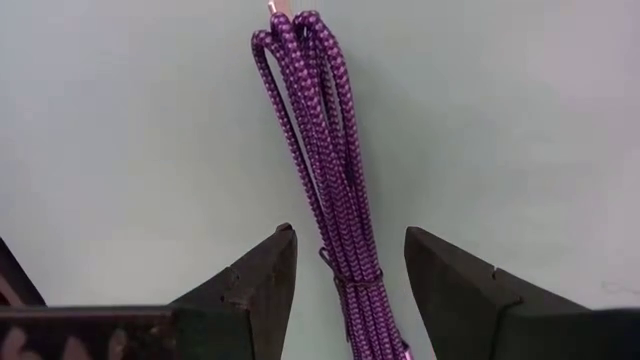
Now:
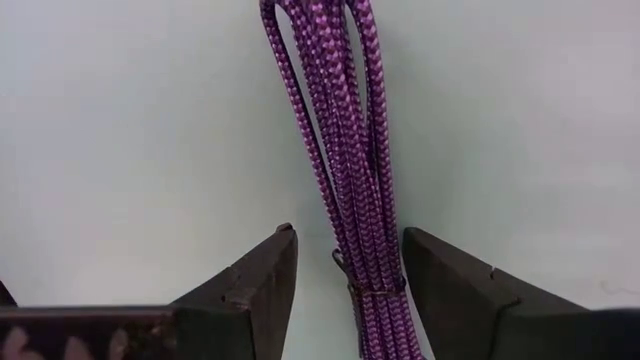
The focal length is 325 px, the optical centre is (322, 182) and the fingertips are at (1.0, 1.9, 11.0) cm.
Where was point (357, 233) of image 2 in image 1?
[339, 233]
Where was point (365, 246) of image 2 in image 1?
[346, 244]
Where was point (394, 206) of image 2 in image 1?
[369, 210]
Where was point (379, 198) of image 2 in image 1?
[355, 203]
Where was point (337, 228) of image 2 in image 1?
[322, 229]
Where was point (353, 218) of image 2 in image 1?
[334, 221]
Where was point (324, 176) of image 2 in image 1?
[310, 185]
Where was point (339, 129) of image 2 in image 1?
[318, 148]
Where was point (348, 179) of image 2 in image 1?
[328, 189]
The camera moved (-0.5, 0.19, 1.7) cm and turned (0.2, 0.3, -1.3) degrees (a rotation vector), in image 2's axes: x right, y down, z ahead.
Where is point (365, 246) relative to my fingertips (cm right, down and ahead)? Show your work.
Match in image 1: (346, 244)
Lens distortion: small
Corrected for the turn = (346, 244) rotated by (-0.2, -0.3, 1.3) degrees = (343, 246)
Disparity in x = 343 - 365 = -22 px
Pixels from centre = 343 - 322 = 21 px
Depth = (focal length × move right - pixels from centre × move ahead) / disparity = (325 × (-0.5) - 21 × 1.7) / (-22) = (-162.5 - 35.7) / (-22) = -198.2 / (-22) = 9.0 cm
Right of the camera = (x - centre x) × depth / focal length = (365 - 322) × 9.0 / 325 = 1.2 cm
Down from the camera = (y - centre y) × depth / focal length = (246 - 182) × 9.0 / 325 = 1.8 cm
From the fingertips = (right, down, depth) - fingertips = (1.2, 1.8, 9.0) - (1.0, 1.9, 11.0) = (0.2, -0.1, -2.0) cm
Would closing now pinch that exact spot? yes
